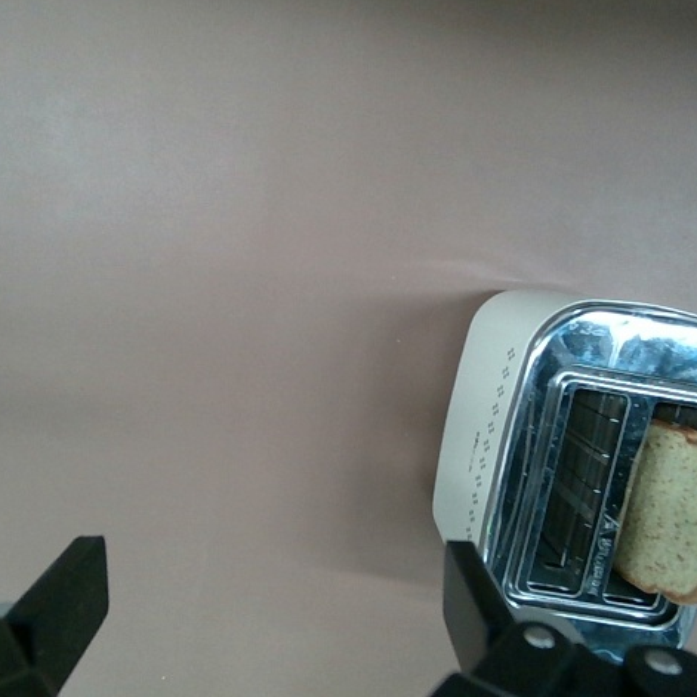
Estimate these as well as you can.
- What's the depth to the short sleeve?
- This photo doesn't show any short sleeve.
